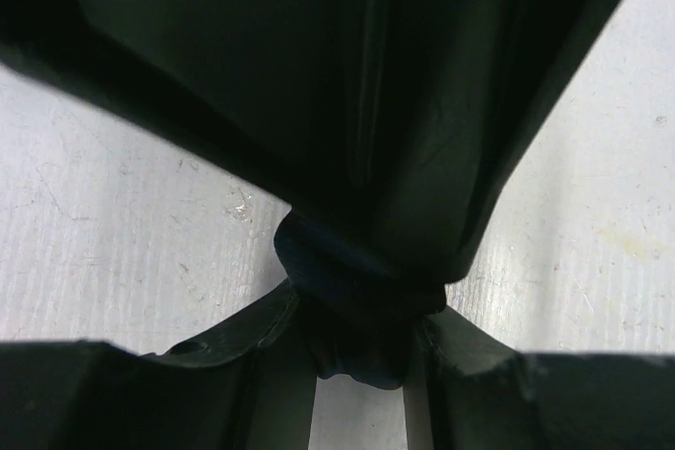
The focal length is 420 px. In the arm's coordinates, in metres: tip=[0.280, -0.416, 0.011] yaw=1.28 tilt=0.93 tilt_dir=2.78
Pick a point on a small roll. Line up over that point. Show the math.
Small roll: pixel (361, 287)
Where the gripper would land: (359, 270)
Offset right in the picture: about -0.002 m
Offset up in the picture: about -0.001 m
Picture right, in the arm's axes = (cos(yaw), sin(yaw)) = (cos(1.28), sin(1.28)) = (0.287, 0.958)
Picture up, in the arm's axes = (-sin(yaw), cos(yaw)) = (-0.958, 0.287)
Move = offset right * picture right + offset up * picture up = -0.002 * (0.287, 0.958) + (-0.001) * (-0.958, 0.287) = (0.000, -0.002) m
Goal = tip + move = (0.280, -0.416) + (0.000, -0.002) = (0.280, -0.418) m
Length of the move = sqrt(0.000^2 + (-0.002)^2) = 0.002 m
Lined up already (within 0.02 m)? 0.002 < 0.02, so yes
